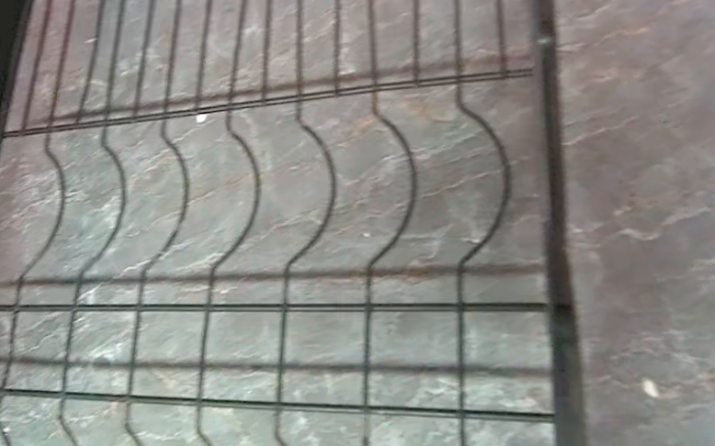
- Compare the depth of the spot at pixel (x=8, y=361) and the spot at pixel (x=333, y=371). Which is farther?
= spot at pixel (x=8, y=361)
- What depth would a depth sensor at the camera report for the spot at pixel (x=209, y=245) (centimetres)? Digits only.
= 29.8
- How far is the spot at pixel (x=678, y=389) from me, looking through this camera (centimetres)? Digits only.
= 23.8
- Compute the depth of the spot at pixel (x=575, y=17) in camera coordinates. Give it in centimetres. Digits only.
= 28.5
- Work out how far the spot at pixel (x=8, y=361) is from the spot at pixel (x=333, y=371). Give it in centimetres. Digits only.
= 17.6
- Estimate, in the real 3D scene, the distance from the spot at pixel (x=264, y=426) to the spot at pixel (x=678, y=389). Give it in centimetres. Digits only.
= 16.1
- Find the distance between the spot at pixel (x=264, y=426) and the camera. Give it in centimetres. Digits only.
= 26.9
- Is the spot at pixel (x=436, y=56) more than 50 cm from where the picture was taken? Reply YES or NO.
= NO
